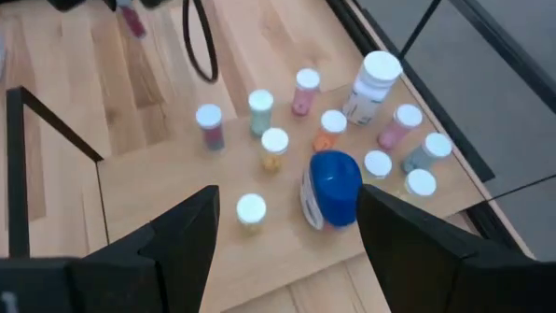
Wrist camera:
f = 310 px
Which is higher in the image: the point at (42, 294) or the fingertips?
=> In the image, the fingertips appear higher than the point at (42, 294).
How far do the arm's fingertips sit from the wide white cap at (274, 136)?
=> 8 inches.
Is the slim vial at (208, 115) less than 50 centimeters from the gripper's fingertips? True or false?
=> True.
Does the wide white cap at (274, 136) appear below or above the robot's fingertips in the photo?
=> In the photo, the wide white cap at (274, 136) is above the robot's fingertips.
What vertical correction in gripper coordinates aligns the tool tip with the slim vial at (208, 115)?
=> 1 inch down.
